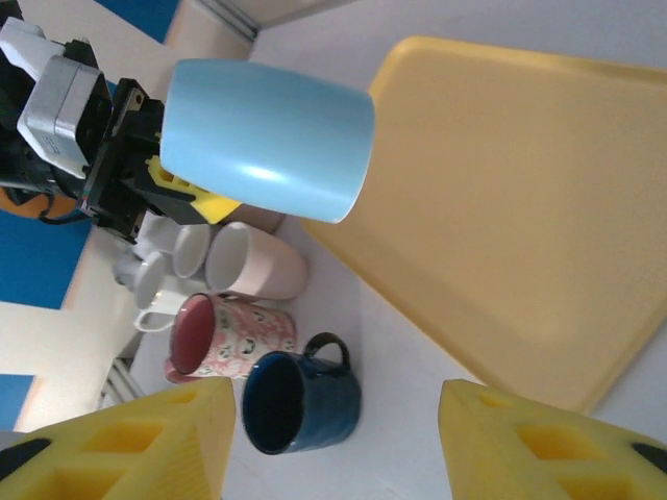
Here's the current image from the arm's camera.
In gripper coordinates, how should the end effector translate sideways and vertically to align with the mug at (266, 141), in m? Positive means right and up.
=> [-0.035, 0.029]
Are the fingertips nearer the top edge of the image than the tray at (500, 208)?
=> nope
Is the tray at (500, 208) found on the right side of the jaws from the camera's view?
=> yep
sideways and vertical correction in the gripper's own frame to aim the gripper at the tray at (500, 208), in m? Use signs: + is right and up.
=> [0.146, -0.058]
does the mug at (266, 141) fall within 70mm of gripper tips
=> nope
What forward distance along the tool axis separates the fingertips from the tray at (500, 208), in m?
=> 0.273
